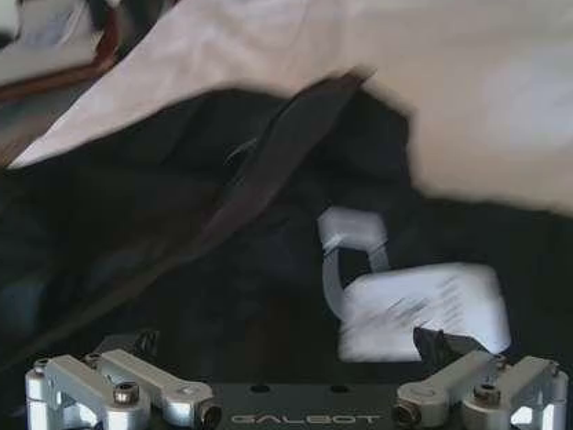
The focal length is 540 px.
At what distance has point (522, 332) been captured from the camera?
305 millimetres

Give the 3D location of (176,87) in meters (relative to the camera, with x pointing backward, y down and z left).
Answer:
(-0.838, -0.200, 0.172)

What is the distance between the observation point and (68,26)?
2984 millimetres

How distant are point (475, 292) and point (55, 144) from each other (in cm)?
63.9

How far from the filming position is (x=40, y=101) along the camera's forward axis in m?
3.626

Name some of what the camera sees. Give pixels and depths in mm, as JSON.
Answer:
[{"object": "white tag", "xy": [419, 310], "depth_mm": 330}]

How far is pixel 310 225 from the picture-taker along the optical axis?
0.383 metres

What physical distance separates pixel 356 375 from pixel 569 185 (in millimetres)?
231

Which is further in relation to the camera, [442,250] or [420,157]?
[420,157]

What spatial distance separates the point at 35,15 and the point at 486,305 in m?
3.925

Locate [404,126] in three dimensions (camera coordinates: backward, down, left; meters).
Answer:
(-0.409, -0.067, -0.088)

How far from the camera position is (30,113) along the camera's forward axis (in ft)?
11.220

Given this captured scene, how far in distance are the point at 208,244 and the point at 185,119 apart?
16.1 centimetres

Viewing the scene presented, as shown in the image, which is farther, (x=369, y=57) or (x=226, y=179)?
(x=369, y=57)

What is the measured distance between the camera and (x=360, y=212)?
38.5 centimetres

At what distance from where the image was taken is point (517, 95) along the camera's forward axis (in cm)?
53.8

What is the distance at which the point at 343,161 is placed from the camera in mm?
412

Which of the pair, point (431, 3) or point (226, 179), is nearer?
point (226, 179)
